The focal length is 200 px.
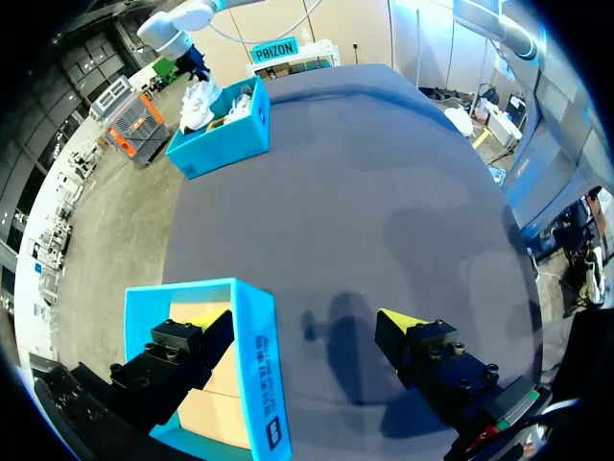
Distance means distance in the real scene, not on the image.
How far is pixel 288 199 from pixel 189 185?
14.82 inches

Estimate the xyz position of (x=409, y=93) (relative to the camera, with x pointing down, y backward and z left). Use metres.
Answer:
(-0.572, -0.591, -0.419)

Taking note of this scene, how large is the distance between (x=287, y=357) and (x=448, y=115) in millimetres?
2232

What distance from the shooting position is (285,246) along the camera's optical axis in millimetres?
421

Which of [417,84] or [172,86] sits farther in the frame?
[172,86]

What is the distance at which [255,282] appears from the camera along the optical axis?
399mm

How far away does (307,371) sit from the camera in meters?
0.307

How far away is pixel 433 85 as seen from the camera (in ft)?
5.377

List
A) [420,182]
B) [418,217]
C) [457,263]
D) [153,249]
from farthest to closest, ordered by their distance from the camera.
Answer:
[153,249]
[420,182]
[418,217]
[457,263]

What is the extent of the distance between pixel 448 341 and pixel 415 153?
1.749ft

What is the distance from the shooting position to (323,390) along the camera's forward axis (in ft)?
0.933

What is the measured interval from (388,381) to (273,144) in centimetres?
66.2

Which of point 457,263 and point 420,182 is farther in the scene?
point 420,182

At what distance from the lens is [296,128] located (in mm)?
588

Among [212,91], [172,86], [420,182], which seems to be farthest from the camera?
[172,86]

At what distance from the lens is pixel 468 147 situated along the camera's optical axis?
16.99 inches

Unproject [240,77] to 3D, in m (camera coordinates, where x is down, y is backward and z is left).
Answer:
(-2.015, -1.909, 0.828)

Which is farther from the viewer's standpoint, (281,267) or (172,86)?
(172,86)

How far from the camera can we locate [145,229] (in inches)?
68.23

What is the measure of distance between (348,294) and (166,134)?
3.613 metres

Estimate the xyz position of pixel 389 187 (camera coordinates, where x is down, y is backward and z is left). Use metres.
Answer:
(-0.109, -0.427, -0.194)

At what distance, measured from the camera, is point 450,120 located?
49.2 cm

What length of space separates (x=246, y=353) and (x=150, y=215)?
233.9cm
